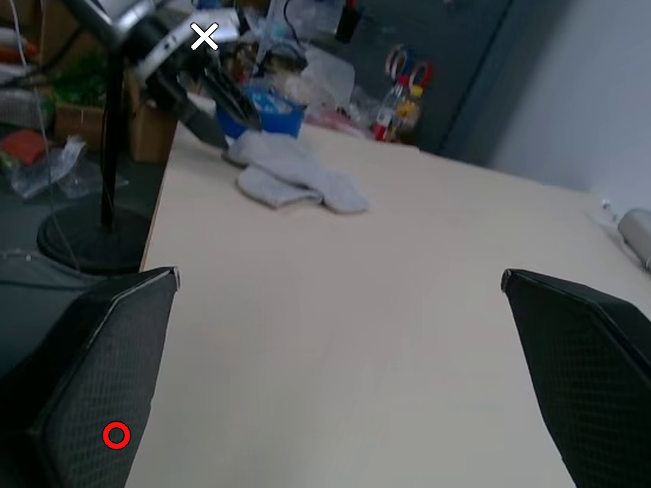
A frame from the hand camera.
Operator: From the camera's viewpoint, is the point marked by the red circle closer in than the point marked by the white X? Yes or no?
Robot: yes
